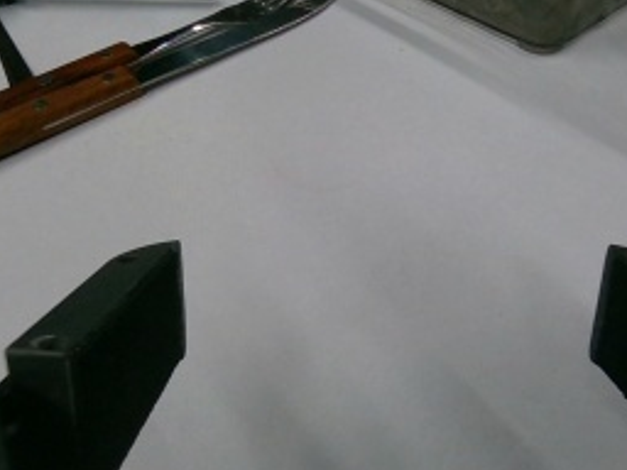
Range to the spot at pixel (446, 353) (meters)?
around 0.135 meters
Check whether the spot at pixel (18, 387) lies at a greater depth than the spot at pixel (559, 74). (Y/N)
N
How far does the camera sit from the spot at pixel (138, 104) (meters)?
around 0.218 meters
